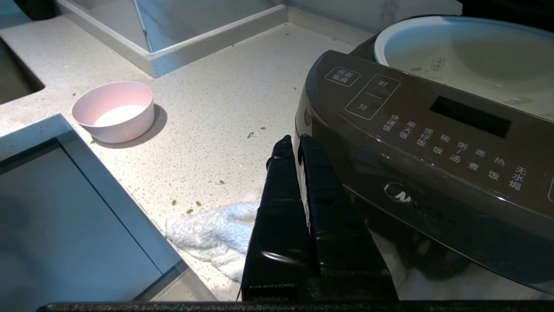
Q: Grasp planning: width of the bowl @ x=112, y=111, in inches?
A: 4.6 inches
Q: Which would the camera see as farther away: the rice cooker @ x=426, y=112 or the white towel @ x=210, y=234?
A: The white towel
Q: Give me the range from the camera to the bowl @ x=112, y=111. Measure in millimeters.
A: 478 millimeters
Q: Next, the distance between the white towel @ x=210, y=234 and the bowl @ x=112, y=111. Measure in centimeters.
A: 32.2 centimeters
